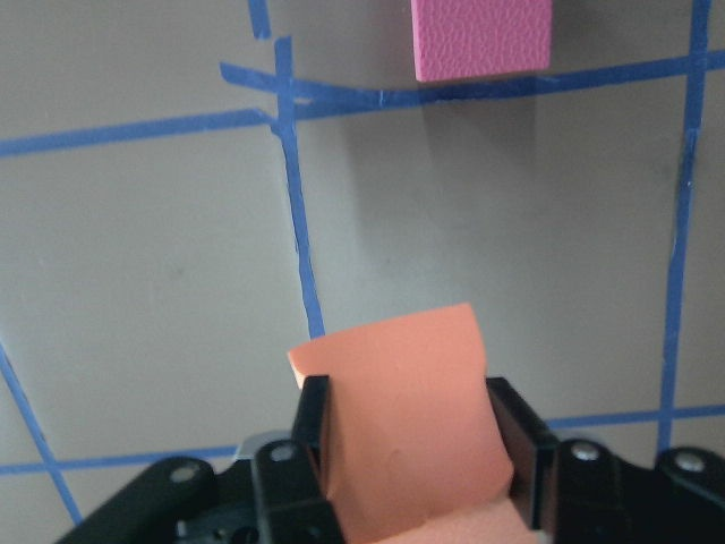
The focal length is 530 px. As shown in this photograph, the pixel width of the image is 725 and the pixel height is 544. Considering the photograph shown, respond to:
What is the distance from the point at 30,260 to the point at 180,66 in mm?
174

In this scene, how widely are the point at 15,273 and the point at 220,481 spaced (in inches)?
13.27

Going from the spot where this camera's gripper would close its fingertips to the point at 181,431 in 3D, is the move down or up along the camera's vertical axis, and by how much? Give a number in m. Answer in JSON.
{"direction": "down", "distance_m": 0.087}

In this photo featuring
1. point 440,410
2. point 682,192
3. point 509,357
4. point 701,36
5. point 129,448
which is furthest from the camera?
point 129,448

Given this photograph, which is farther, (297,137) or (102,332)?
(102,332)

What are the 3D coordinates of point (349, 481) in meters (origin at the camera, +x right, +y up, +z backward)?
(-0.006, -0.056, -0.140)

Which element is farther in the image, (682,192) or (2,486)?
(2,486)

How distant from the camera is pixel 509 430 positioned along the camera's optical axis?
0.426 ft

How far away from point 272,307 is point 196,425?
123 mm

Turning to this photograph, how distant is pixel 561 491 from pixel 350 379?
80mm

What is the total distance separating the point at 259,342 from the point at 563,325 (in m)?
0.212

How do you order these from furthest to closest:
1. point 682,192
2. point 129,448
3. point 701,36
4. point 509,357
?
point 129,448
point 509,357
point 682,192
point 701,36

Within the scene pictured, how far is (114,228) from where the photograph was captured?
348 mm

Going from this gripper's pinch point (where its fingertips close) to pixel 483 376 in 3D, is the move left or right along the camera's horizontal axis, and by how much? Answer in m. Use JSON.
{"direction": "right", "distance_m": 0.021}

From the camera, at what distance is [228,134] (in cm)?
32.1

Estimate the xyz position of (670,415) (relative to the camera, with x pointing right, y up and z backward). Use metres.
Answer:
(0.218, -0.107, -0.387)

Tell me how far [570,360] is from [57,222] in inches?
14.21

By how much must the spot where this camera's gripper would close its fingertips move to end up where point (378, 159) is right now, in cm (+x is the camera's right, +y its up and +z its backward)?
(-0.7, 10.6, -16.4)

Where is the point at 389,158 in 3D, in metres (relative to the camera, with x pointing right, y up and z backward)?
(0.011, 0.068, -0.323)

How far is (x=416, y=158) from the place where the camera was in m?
0.323

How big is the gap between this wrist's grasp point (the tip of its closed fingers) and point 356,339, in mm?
24

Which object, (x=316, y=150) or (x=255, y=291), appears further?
(x=255, y=291)

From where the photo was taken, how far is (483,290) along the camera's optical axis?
0.355m

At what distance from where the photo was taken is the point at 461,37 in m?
0.242

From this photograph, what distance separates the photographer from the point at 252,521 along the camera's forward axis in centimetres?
8.1

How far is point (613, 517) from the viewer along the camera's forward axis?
82 millimetres

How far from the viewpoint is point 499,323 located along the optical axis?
0.364m
